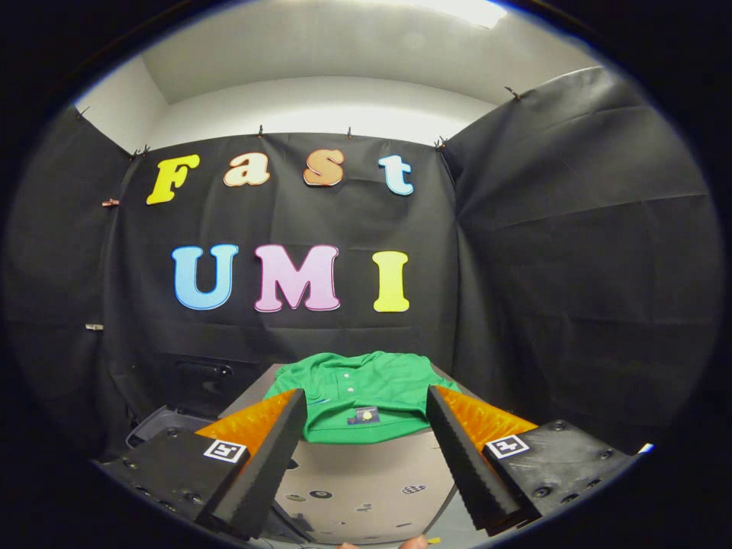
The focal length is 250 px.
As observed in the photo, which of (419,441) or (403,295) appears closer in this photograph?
(419,441)

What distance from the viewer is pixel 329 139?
3.729ft

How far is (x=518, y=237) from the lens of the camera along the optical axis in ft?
2.412

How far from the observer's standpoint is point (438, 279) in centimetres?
106.2

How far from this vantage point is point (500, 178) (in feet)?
2.574

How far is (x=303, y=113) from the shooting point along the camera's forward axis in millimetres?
1157

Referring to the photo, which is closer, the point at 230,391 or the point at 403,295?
the point at 230,391

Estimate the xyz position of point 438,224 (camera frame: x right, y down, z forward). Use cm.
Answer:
(33.9, -27.0, 111.3)

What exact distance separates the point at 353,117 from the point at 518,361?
5.346ft

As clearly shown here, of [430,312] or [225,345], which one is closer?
[225,345]

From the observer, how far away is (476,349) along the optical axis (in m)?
0.906

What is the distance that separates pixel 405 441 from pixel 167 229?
1.244 meters

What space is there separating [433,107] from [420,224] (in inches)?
46.64

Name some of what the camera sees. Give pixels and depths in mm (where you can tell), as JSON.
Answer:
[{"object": "folded green shirt", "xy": [361, 385]}, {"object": "white wall", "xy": [322, 107], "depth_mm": 1192}, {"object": "bright lamp", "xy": [468, 9]}, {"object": "pale tabletop", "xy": [361, 476]}, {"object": "black cloth wall", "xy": [559, 267], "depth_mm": 570}, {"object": "dark open container", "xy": [158, 423]}]

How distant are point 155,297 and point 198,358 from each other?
567mm

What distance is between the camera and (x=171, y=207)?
0.885m

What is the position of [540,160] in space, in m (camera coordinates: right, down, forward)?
(0.557, -0.430, 0.575)

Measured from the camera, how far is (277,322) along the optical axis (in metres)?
0.918
